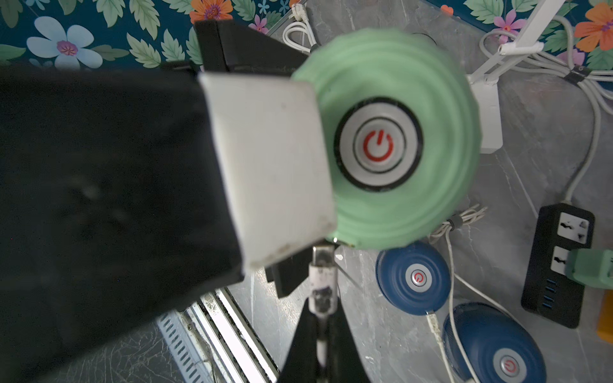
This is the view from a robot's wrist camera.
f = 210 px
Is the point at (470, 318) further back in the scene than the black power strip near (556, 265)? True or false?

False

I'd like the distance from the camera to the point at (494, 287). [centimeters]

Approximately 33 cm.

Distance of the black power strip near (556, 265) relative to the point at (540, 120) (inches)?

Close to 9 in.

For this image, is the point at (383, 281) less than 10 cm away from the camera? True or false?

False

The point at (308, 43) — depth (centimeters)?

It's about 52 cm away.

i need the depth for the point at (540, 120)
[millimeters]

385 mm from the camera.

